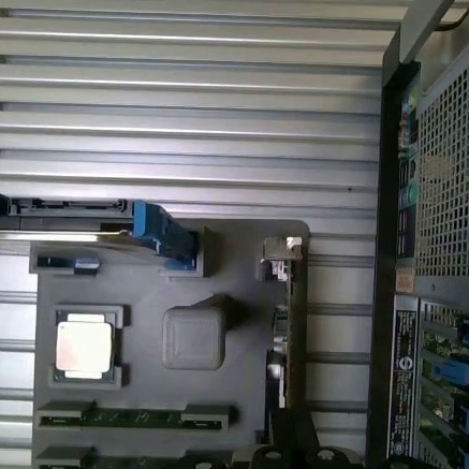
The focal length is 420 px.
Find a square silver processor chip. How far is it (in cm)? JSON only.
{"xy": [83, 340], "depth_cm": 32.3}
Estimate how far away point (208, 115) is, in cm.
35.2
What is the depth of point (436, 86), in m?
0.261
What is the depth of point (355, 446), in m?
0.339
